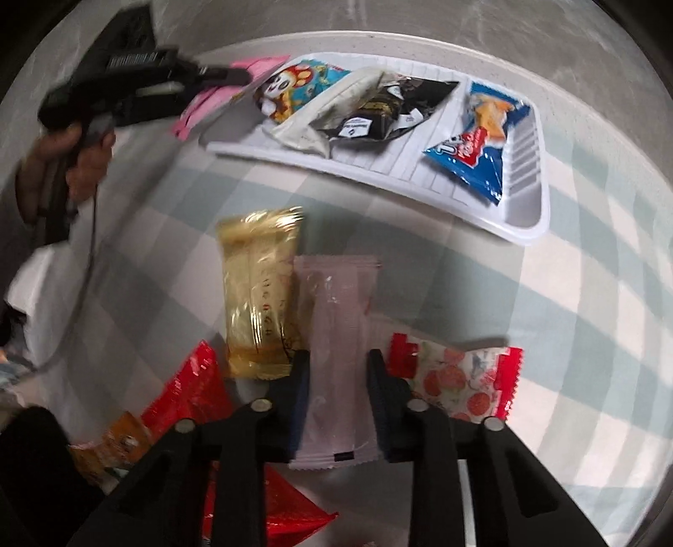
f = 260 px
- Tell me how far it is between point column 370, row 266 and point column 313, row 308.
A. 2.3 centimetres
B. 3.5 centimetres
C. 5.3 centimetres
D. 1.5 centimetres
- B
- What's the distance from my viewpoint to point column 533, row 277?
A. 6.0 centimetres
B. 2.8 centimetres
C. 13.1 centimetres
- C
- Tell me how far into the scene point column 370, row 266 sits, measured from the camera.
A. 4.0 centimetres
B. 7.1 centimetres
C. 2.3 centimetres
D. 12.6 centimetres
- D
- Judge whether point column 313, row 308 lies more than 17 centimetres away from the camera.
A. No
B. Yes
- A
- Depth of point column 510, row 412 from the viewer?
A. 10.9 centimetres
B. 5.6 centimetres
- A
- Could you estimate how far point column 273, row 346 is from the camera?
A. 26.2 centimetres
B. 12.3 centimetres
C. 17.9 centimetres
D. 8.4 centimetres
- B
